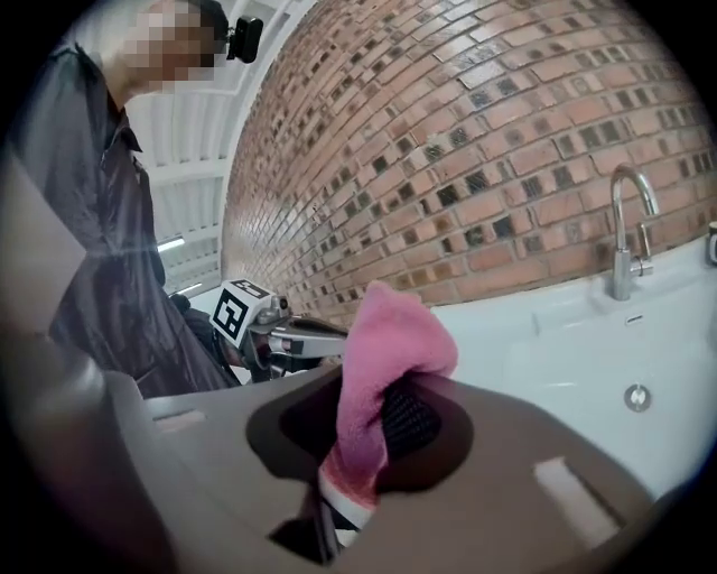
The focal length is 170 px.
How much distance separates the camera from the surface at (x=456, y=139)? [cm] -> About 30.3cm
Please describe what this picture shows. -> A fisheye view shows a gripper holding a pink cloth beside a white basin with a metal faucet, in front of a brick wall, while a person in dark clothing stands at the left near a device bearing a black-and-white marker.
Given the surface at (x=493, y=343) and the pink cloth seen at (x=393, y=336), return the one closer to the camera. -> The pink cloth seen at (x=393, y=336)
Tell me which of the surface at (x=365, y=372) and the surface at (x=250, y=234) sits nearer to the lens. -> The surface at (x=365, y=372)
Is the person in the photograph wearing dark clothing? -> Yes, the clothing is dark.
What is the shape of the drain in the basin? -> It is round.
